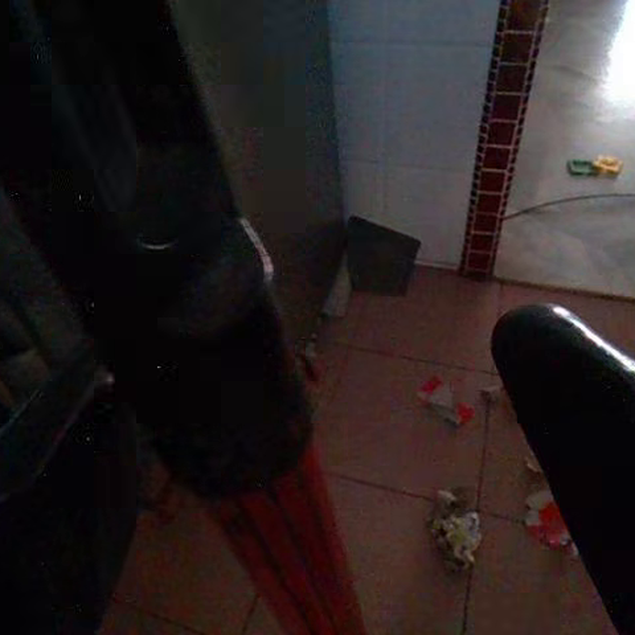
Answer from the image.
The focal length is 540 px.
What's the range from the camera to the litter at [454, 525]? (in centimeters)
Depth: 80.3 cm.
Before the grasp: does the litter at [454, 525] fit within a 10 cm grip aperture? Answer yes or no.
Yes
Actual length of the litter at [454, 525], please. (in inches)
About 4.4 in, I think.
